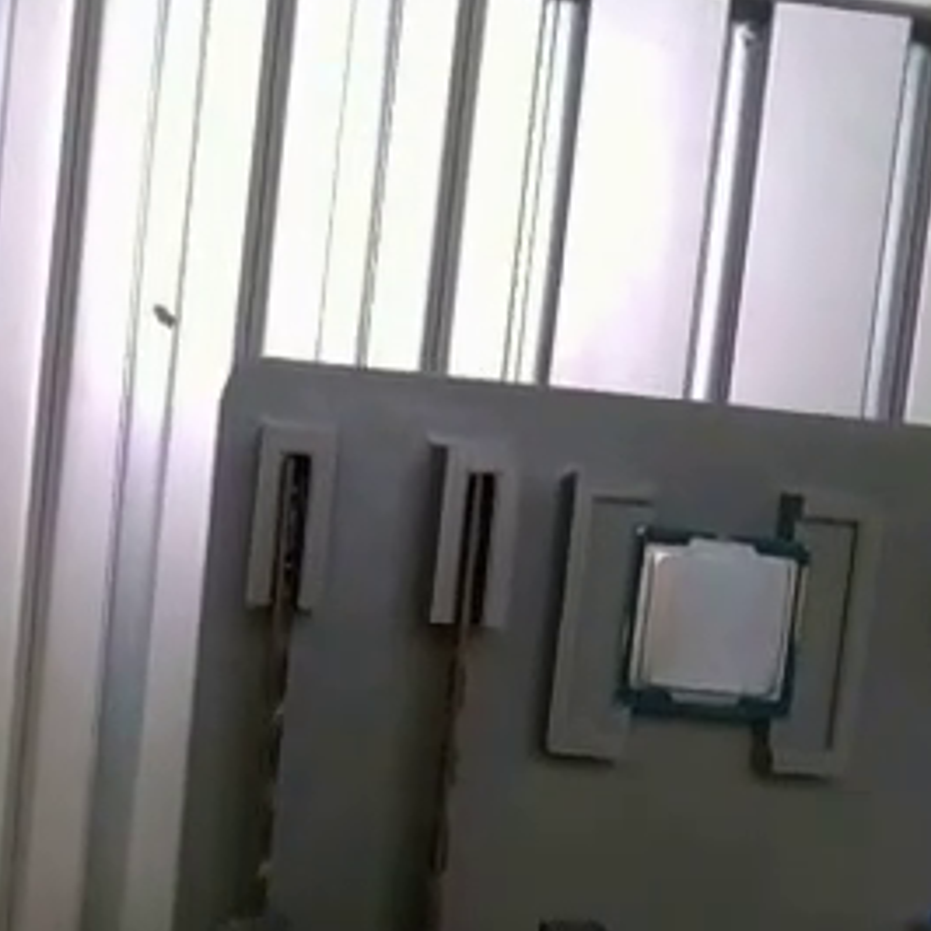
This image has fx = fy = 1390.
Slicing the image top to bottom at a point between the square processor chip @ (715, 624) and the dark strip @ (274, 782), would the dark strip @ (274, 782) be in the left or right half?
Left.

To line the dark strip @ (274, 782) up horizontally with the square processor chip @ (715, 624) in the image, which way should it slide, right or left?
Right.

